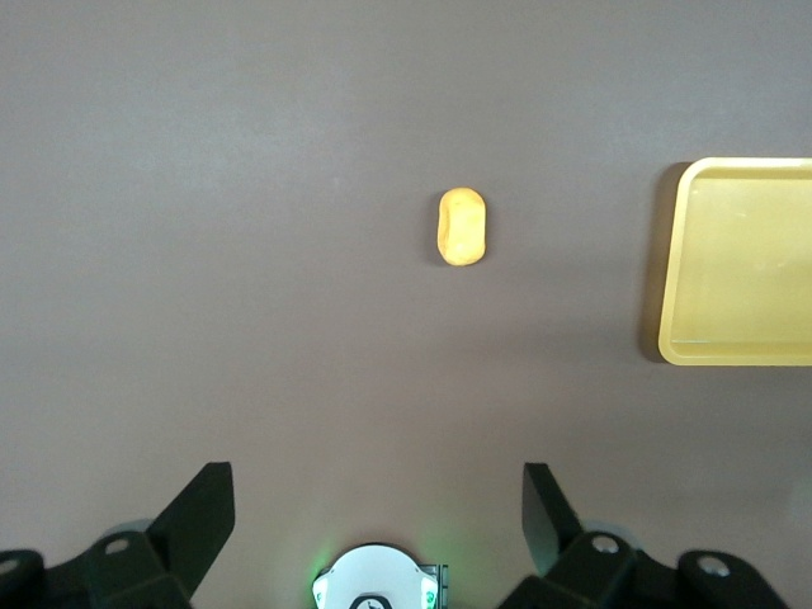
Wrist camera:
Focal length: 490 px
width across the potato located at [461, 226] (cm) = 5.9
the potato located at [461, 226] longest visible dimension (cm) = 9.2
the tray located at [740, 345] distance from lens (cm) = 65.0
